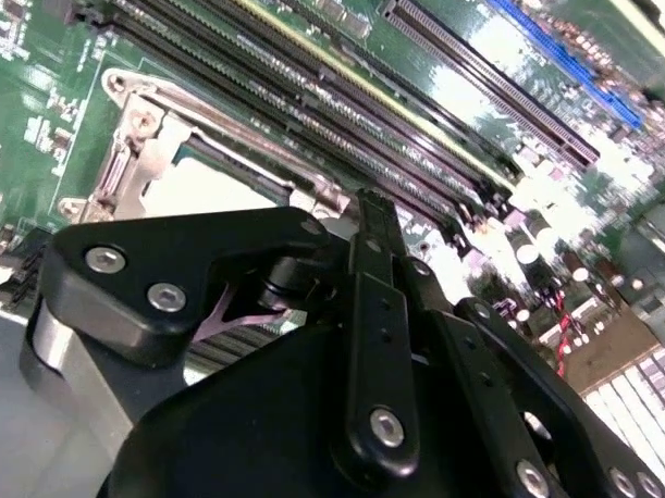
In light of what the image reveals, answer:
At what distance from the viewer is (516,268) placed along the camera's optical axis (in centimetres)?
18.5

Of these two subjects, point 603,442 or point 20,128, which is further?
point 20,128

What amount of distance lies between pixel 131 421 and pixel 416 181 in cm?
12.1

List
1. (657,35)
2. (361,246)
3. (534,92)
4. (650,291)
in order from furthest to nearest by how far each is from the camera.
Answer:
1. (650,291)
2. (534,92)
3. (361,246)
4. (657,35)

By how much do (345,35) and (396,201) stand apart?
0.060 metres

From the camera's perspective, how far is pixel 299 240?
0.356 ft

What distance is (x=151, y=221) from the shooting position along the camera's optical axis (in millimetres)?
89

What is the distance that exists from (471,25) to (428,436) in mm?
117

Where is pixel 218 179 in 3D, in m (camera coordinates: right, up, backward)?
(-0.040, 0.024, -0.150)

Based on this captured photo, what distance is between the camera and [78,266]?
0.070 m

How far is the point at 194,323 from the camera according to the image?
74 millimetres

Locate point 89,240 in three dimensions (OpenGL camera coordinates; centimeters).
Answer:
(-4.3, 0.1, -7.6)

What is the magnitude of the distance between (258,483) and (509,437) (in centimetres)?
4.4

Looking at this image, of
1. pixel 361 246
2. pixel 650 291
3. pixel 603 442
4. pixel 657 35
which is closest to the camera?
pixel 657 35

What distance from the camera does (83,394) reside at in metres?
0.073

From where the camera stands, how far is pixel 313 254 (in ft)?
0.366

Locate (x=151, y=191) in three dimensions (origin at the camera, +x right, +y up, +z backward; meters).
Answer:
(-0.064, 0.020, -0.153)

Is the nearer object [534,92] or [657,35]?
[657,35]

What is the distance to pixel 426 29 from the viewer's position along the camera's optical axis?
12.1 cm

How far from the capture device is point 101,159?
0.153 metres

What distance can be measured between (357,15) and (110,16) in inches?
2.79
